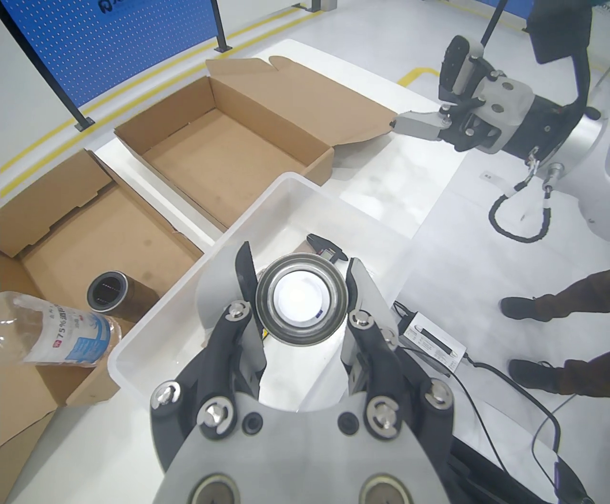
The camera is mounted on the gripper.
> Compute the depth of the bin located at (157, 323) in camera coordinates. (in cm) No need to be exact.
24
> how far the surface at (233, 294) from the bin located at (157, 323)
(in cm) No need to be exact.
18
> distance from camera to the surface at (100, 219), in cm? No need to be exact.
37
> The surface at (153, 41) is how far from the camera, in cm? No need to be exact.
169
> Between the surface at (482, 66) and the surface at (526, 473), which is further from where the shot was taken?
surface at (526, 473)
